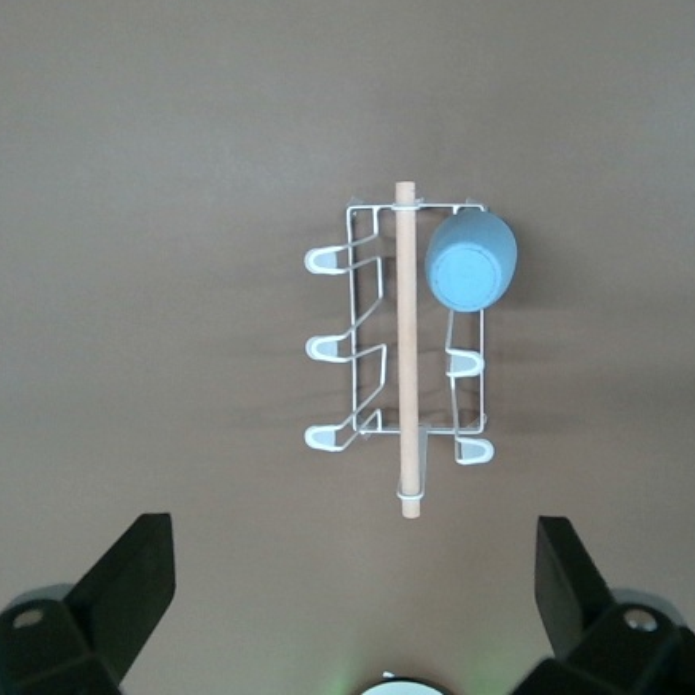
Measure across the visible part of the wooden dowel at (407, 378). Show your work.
Real size ≈ 24.9 cm
Edges: (405, 181), (410, 517)
Apparent size = √((410 - 405)² + (517 - 181)²) = 336 px
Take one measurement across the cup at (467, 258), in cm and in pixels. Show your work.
Real size ≈ 6.9 cm
Edges: (430, 240), (511, 281)
Apparent size = √((511 - 430)² + (281 - 240)²) = 91 px
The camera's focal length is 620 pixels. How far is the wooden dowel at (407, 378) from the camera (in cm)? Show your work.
Depth = focal length · real size / apparent size = 620 · 24.9 / 336 = 45.9 cm
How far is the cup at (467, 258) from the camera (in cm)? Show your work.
Depth = focal length · real size / apparent size = 620 · 6.9 / 91 = 47.0 cm
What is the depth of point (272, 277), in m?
0.63
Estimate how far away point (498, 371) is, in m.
0.62
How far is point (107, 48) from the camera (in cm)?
60.1
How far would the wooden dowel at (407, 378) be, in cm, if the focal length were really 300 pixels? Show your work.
Depth = focal length · real size / apparent size = 300 · 24.9 / 336 = 22.2 cm
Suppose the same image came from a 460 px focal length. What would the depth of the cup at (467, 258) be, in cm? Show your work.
Depth = focal length · real size / apparent size = 460 · 6.9 / 91 = 34.9 cm
